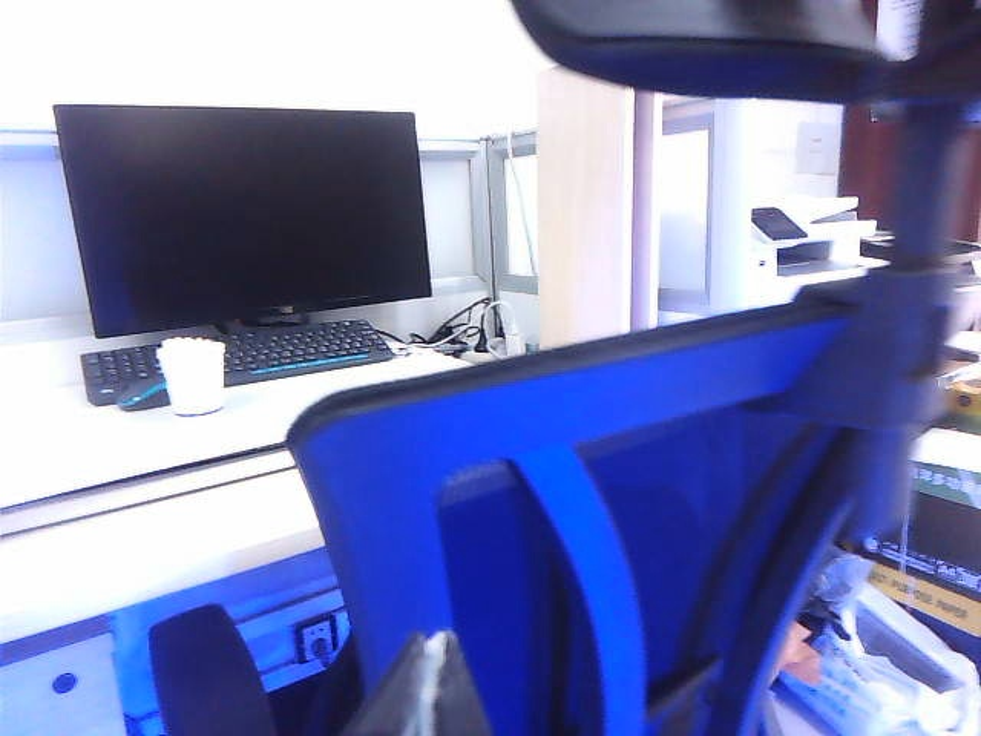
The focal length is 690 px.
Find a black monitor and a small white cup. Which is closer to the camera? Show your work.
Black monitor: pixel (216, 213), depth ≈ 114.1 cm
Small white cup: pixel (192, 361), depth ≈ 87.4 cm
Comparison: 87.4 < 114.1
Answer: small white cup
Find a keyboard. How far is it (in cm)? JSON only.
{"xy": [267, 353], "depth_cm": 114.1}
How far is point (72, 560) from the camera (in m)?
0.669
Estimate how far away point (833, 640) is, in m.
1.439
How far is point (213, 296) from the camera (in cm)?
116.7
